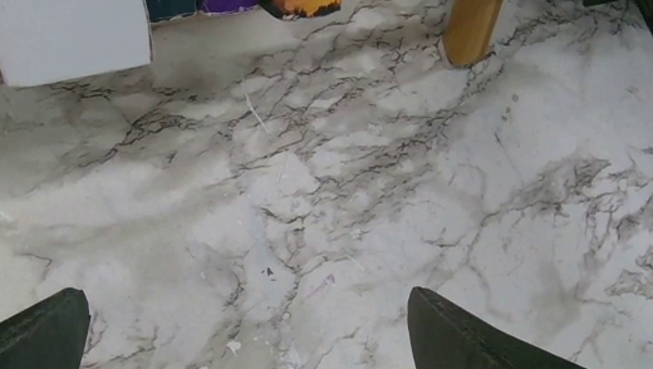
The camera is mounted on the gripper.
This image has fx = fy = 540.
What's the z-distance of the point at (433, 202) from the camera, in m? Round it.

0.37 meters

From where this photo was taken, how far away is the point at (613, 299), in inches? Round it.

17 inches

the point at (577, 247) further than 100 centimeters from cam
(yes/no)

no

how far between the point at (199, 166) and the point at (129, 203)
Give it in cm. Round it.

4 centimeters

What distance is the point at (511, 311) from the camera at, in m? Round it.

0.38 meters

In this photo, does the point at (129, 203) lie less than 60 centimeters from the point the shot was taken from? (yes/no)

yes

